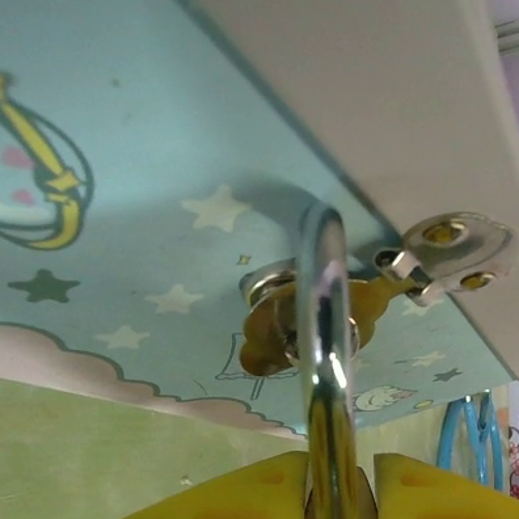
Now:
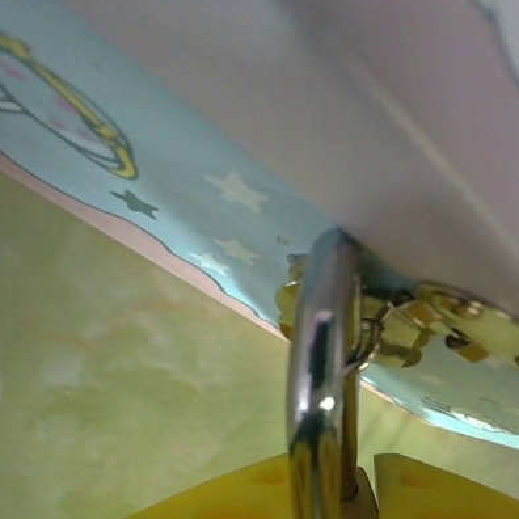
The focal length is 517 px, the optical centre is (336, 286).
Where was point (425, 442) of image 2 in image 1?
out of view
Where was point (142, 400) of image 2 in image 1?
out of view
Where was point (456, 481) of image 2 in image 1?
on the gripper
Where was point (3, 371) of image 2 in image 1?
out of view
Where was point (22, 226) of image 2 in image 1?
out of view
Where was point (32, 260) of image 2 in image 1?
out of view
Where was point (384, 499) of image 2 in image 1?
on the gripper
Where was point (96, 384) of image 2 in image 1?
out of view
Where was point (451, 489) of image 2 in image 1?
on the gripper
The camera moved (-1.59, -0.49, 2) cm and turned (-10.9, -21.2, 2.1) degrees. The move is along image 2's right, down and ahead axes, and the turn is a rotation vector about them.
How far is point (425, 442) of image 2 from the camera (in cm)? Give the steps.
Same point in image 1: out of view, so can't triangulate
Estimated depth ≈ 14.3 cm
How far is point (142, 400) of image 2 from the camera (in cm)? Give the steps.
Same point in image 1: out of view, so can't triangulate
Estimated depth ≈ 9.2 cm
